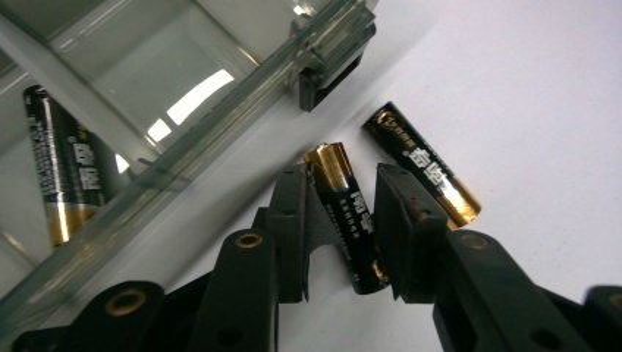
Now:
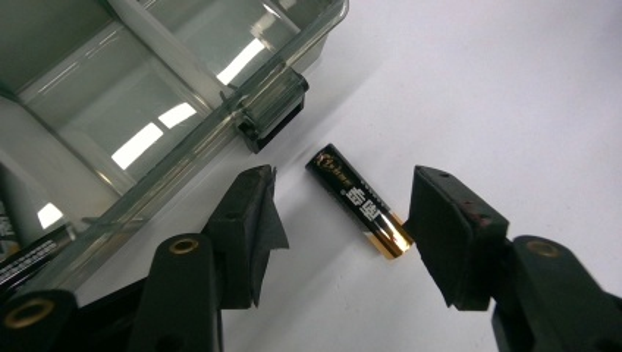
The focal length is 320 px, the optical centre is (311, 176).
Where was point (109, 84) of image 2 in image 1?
[147, 33]
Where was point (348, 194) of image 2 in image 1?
[411, 155]
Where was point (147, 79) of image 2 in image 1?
[188, 30]
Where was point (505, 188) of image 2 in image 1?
[570, 157]
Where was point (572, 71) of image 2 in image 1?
out of view
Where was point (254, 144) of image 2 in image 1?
[312, 96]
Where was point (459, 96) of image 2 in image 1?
[521, 57]
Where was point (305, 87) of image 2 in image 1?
[373, 31]
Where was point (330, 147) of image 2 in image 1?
[390, 105]
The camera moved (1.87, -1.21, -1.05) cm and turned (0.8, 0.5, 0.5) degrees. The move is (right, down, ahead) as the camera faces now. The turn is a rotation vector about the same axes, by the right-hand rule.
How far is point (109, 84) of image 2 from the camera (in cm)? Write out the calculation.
Match in image 1: (147, 33)
Lens distortion: small
Without the rotation = (147, 33) rotated by (-0.8, -0.5, -0.5) degrees = (143, 39)
Disparity in y = 39 - 84 = -45 px
Pixels from centre = 39 - 176 = -137 px
Depth = (focal length * move down - pixels from centre * move ahead) / disparity = (320 * (-1.21) - (-137) * (-1.05)) / (-45) = (-387.2 - 143.85) / (-45) = -531.05 / (-45) = 11.8 cm
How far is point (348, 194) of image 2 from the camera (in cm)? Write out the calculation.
Match in image 1: (411, 155)
Lens distortion: small
Without the rotation = (411, 155) rotated by (-0.8, -0.5, -0.5) degrees = (408, 159)
Disparity in x = 408 - 348 = 60 px
Pixels from centre = 408 - 311 = 97 px
Depth = (focal length * move right - pixels from centre * move ahead) / disparity = (320 * 1.87 - 97 * (-1.05)) / 60 = (598.4 - (-101.85)) / 60 = 700.25 / 60 = 11.7 cm
